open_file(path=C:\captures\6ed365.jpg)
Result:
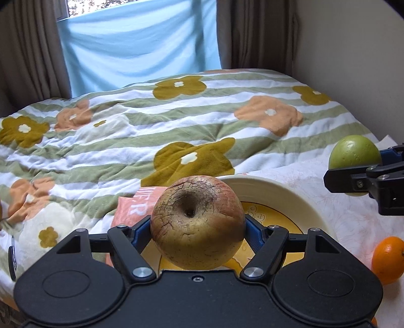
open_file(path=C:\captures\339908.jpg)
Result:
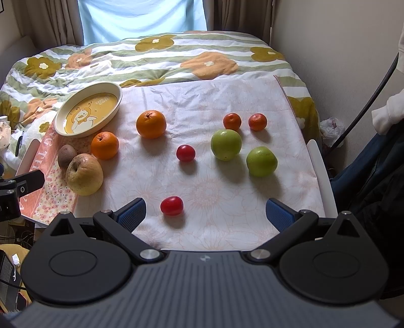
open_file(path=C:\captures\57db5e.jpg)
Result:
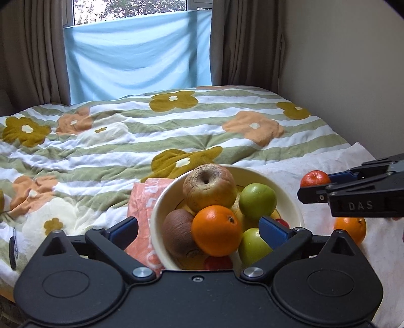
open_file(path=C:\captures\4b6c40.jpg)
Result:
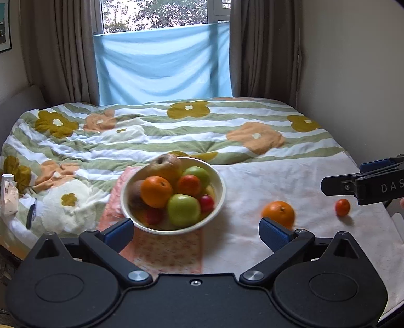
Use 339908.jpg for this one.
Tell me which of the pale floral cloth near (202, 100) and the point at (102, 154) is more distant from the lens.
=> The pale floral cloth near (202, 100).
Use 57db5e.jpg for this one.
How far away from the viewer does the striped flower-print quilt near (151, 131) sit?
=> 78.4cm.
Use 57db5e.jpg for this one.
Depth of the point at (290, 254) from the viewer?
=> 7.2cm.
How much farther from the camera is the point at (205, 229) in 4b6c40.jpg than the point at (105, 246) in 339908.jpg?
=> 26.4cm.
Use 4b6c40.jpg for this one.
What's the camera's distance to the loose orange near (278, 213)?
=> 28.8cm.
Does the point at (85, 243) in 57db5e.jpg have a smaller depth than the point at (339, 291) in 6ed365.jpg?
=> No.
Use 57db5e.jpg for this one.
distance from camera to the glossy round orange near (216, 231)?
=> 17.8cm.
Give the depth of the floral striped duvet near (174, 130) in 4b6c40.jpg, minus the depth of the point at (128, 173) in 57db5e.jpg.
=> 37.8cm.
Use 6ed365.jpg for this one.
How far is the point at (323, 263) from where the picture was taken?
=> 5.7cm.
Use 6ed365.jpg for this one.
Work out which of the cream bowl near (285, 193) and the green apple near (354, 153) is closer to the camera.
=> The green apple.
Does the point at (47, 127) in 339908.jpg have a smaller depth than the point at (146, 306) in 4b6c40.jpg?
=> No.
